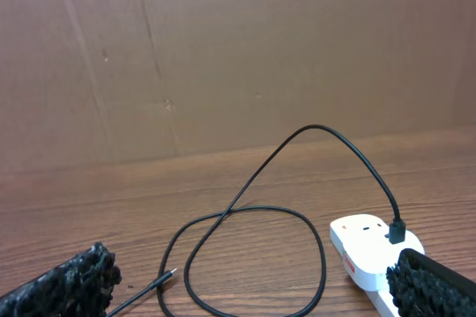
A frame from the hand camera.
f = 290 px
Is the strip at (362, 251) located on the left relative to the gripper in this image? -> No.
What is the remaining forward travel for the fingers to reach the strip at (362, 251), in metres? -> 0.132 m.
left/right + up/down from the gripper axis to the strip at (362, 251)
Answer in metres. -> 0.095 m to the right, 0.117 m down.
